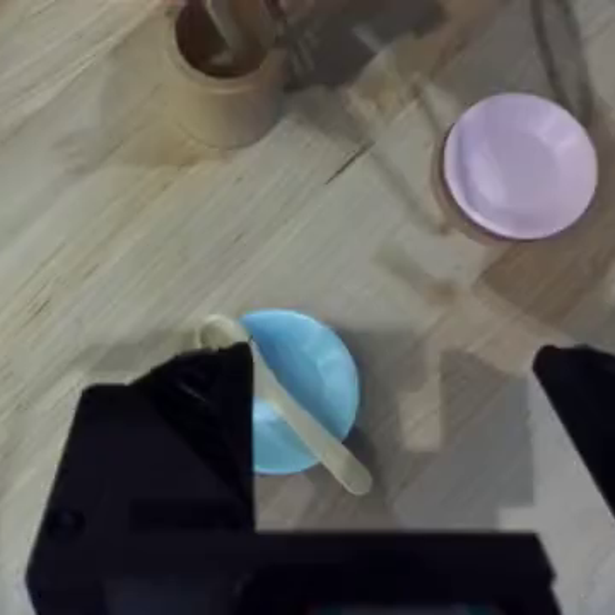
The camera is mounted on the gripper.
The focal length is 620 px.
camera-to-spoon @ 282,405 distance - 0.290 meters
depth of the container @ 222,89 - 0.275 meters
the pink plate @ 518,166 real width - 0.080 meters
